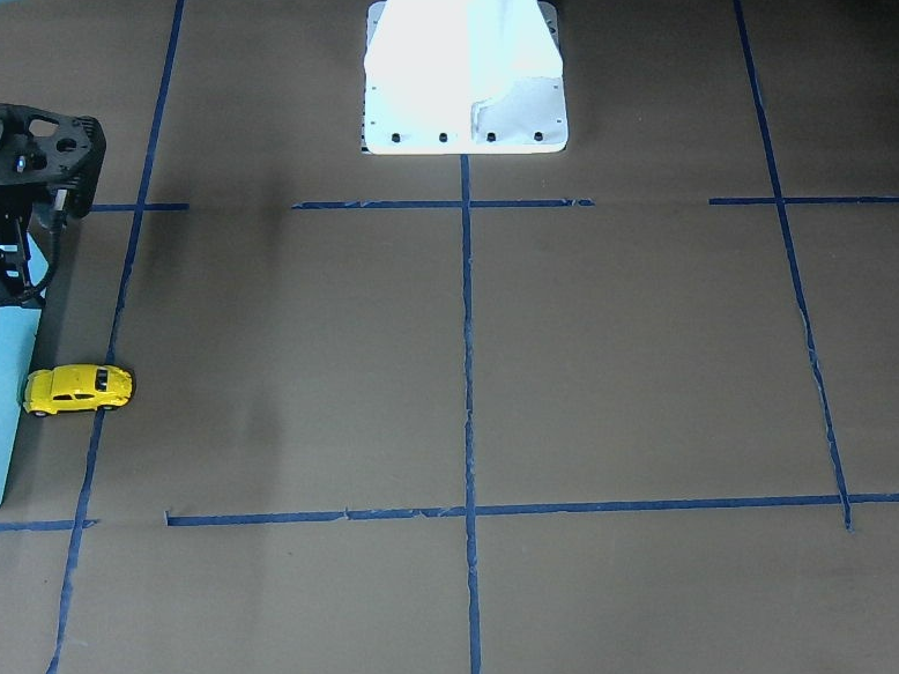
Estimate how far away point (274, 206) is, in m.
0.980
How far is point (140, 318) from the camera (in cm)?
90.9
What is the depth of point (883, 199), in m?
1.025
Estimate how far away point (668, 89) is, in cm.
108.7
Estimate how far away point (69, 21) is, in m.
1.088
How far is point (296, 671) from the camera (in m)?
0.759
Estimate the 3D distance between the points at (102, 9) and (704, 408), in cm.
98.4
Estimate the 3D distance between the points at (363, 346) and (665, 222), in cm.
40.6
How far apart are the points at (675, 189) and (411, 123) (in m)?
0.348
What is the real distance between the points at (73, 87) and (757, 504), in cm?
101.3
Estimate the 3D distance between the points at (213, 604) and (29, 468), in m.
0.255
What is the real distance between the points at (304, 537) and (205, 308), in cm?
30.4
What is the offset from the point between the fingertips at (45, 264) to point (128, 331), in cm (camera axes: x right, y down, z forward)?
1.0, 4.9, 13.9
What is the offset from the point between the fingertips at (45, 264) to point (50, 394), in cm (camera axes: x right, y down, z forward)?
-4.1, 12.3, 7.6
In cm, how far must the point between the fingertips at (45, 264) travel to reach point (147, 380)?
16.3
